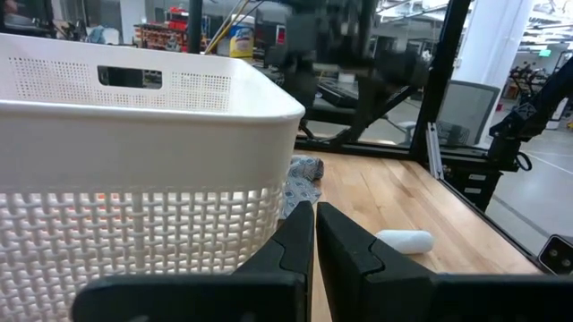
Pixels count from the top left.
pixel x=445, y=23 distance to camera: 649 mm
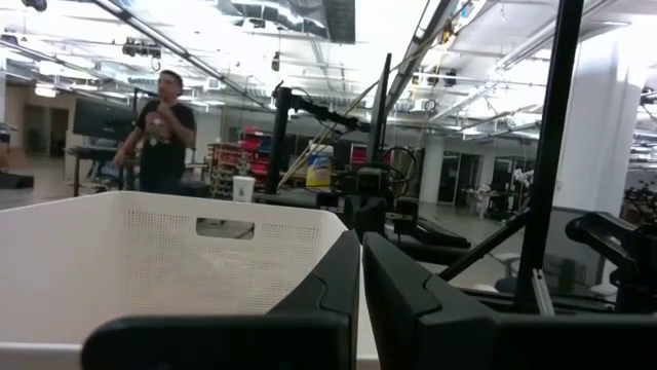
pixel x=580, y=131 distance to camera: 3248 mm
